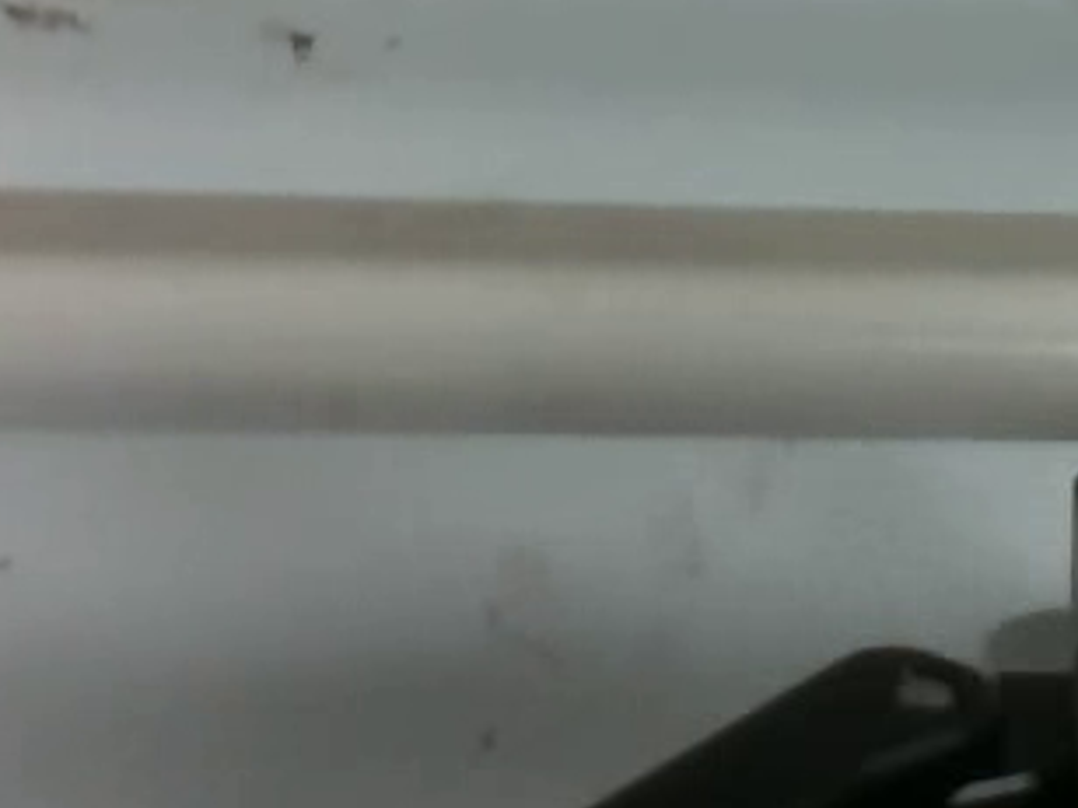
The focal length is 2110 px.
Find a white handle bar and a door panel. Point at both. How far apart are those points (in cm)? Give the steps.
White handle bar: at (561, 348), depth ≈ 16.3 cm
Door panel: at (736, 36), depth ≈ 30.7 cm
Difference across the image ≈ 3.7 cm
Depth difference = 30.7 - 16.3 = 14.4 cm
Distance = sqrt(difference across the image^2 + depth difference^2) = sqrt(3.7^2 + 14.4^2) = 14.9 cm
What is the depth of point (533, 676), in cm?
26.5
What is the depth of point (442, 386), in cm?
16.4
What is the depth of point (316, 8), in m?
0.307
